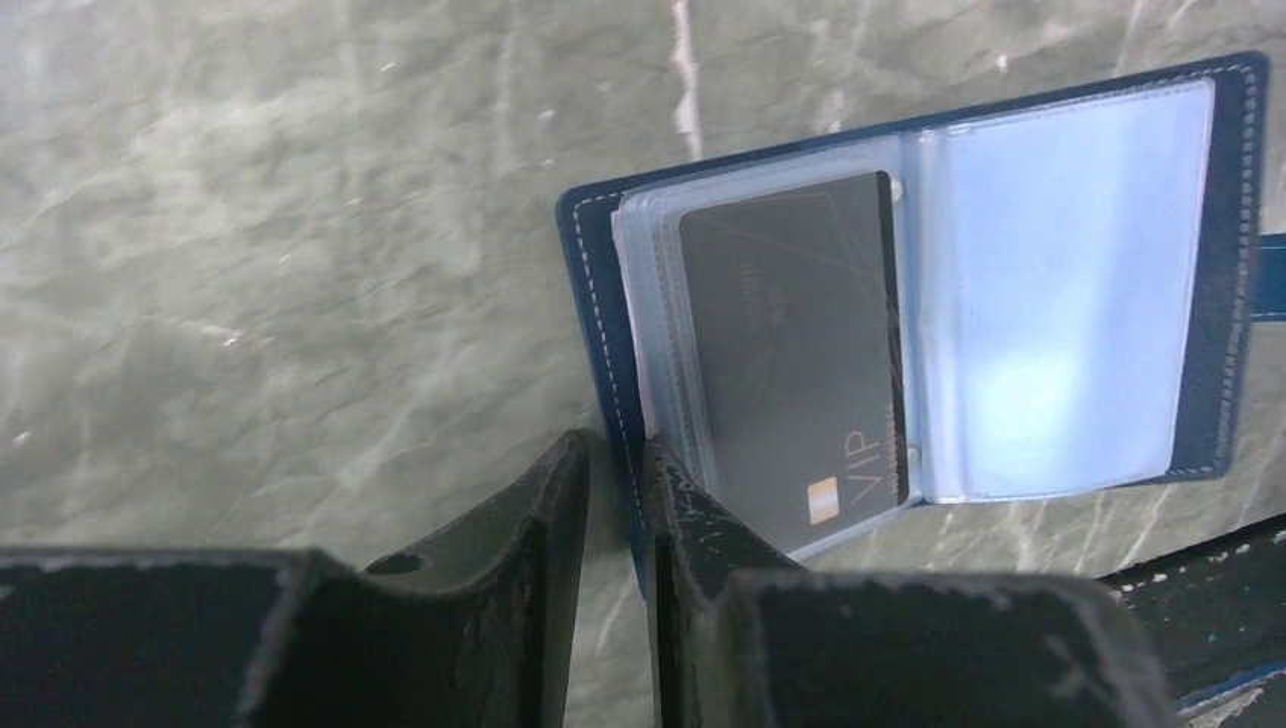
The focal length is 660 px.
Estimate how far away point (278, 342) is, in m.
0.130
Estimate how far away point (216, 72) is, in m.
0.117
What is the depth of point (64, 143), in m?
0.113
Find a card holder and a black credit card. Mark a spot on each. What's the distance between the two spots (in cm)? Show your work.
Card holder: pixel (1078, 205), depth ~ 14.8 cm
Black credit card: pixel (787, 251), depth ~ 14.4 cm
Offset across the image ~ 6.9 cm
Depth offset = 14.8 - 14.4 = 0.4 cm
Distance = sqrt(offset across the image**2 + depth offset**2) = sqrt(6.9**2 + 0.4**2) = 6.9 cm
